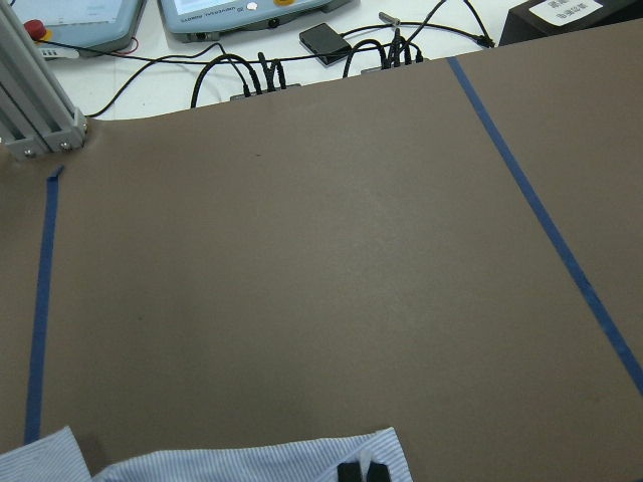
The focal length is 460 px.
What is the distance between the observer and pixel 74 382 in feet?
1.056

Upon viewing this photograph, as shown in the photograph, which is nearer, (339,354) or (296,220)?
(339,354)

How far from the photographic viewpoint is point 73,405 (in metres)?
0.314

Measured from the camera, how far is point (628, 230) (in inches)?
14.34

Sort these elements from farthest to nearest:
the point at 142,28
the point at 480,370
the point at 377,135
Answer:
the point at 142,28, the point at 377,135, the point at 480,370

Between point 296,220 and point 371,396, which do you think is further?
point 296,220

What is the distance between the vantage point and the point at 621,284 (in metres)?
0.340

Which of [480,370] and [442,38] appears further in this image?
[442,38]

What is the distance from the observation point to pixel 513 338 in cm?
32.3

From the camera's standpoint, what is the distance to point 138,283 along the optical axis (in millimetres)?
360

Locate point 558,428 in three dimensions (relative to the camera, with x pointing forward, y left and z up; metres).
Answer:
(0.291, -0.148, -0.119)

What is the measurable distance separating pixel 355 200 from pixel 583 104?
0.243 meters

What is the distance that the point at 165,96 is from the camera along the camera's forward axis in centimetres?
63.0

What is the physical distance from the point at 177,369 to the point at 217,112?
0.830ft

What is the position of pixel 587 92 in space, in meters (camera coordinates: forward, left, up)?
(0.447, -0.255, 0.142)

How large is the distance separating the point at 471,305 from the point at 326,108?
9.25 inches

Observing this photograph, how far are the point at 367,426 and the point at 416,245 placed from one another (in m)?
0.142

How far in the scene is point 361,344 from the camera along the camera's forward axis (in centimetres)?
32.5

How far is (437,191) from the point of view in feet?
1.290

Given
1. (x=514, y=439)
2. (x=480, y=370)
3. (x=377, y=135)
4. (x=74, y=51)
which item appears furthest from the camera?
(x=74, y=51)

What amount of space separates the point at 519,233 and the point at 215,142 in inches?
11.01

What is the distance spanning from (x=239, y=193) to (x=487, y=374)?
24.2 centimetres

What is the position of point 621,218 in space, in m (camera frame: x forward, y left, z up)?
(0.371, -0.239, 0.017)
